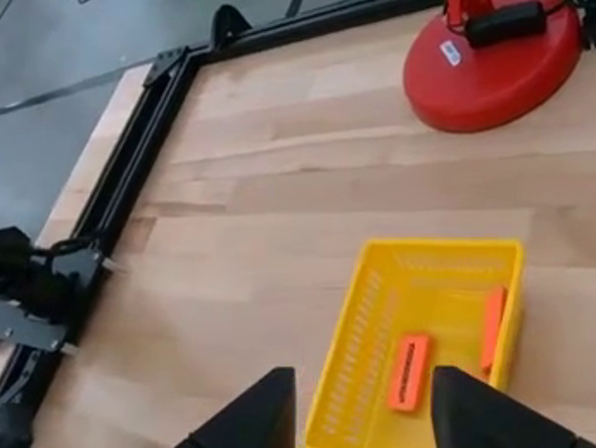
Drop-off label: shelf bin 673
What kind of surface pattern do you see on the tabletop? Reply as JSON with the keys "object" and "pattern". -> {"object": "tabletop", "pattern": "wood grain in joined strips"}
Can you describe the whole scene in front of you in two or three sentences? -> I'm looking down at a light wooden work surface with a black metal frame along its left and top edges. A yellow slotted basket with two orange pieces inside sits near my dark gripper fingers, and a round red base stands at the upper right. Beyond the frame, a grey floor is visible.
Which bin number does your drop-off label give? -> Bin 673
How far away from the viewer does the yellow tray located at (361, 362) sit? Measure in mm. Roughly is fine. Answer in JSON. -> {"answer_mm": 395}
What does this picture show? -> It shows a wooden tabletop with a yellow plastic basket holding orange objects, a round red base near the top right, and black gripper fingers at the bottom edge.
